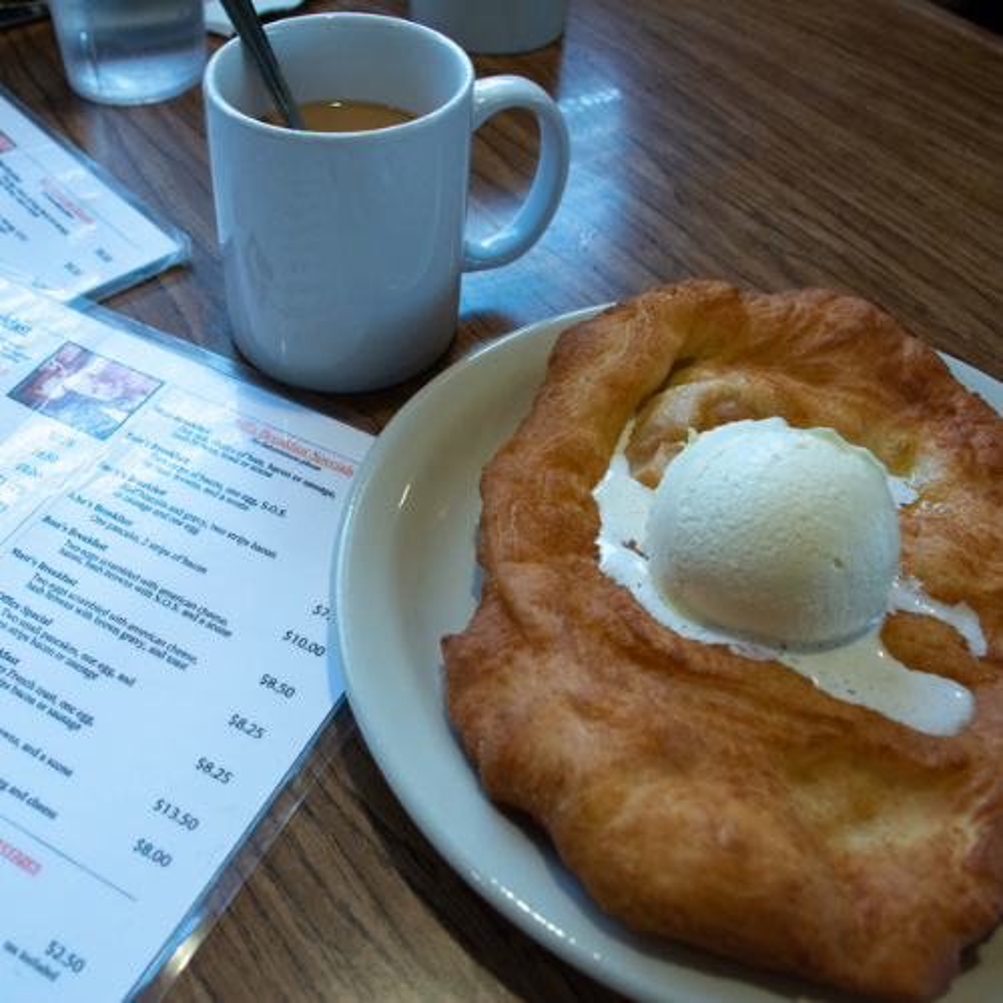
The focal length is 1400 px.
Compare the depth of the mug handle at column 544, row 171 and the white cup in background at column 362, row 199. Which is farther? The mug handle.
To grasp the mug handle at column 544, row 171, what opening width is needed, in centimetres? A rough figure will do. 3 cm.
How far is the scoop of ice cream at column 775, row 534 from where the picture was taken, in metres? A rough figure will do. 0.34 m.
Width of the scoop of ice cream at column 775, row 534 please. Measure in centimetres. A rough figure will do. 6 cm.
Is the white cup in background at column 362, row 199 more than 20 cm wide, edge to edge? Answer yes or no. No.
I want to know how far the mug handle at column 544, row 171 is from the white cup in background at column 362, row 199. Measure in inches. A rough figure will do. 3 in.
